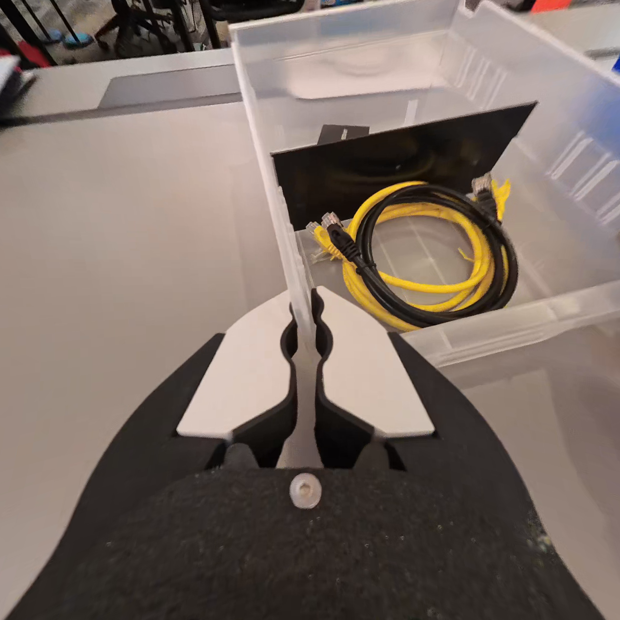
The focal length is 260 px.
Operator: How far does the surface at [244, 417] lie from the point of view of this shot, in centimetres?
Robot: 6.6 cm.
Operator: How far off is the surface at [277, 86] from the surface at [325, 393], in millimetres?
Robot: 308 mm.
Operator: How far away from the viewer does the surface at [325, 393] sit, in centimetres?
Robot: 7.2 cm.
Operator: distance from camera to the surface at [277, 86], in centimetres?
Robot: 25.7 cm.
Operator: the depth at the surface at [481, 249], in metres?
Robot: 0.206 m.
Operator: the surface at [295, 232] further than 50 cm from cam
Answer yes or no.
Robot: No.
